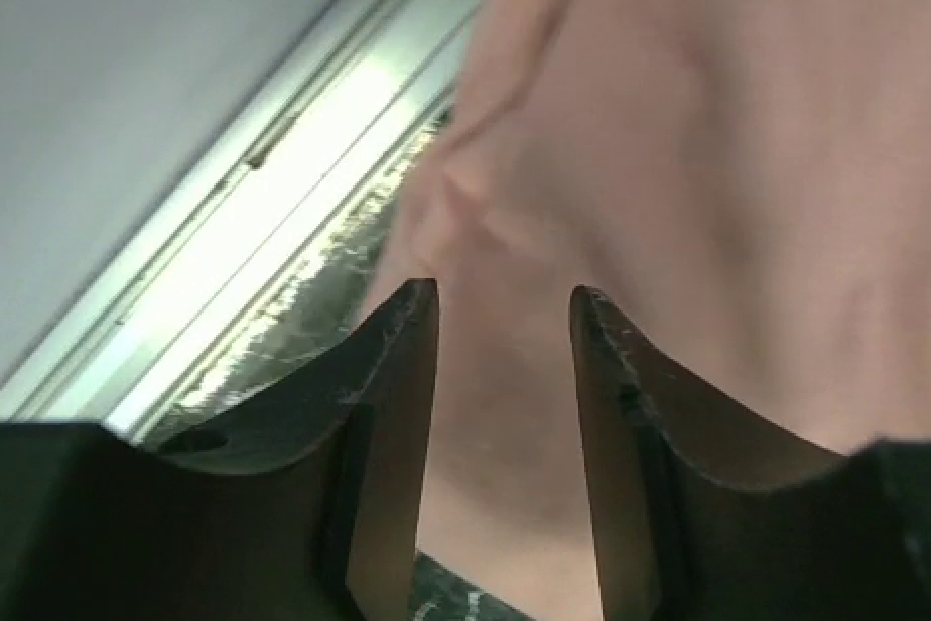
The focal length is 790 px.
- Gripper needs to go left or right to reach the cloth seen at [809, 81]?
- right
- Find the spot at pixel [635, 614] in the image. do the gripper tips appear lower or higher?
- higher
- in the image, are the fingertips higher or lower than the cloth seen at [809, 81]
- lower
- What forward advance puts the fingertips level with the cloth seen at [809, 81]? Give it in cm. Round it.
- ~3 centimeters
